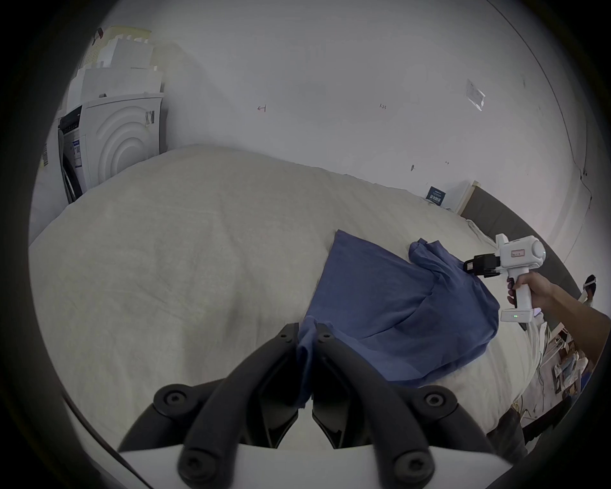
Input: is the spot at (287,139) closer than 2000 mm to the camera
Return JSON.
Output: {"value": true}
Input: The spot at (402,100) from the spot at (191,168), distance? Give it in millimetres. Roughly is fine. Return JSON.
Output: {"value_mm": 1136}
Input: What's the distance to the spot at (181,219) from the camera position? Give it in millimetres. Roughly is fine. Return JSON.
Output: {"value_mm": 302}
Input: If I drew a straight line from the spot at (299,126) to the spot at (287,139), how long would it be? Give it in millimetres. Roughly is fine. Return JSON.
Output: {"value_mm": 99}
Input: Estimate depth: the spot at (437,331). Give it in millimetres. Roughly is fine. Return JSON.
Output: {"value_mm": 209}
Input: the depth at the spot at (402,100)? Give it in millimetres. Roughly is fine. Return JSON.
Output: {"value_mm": 737}
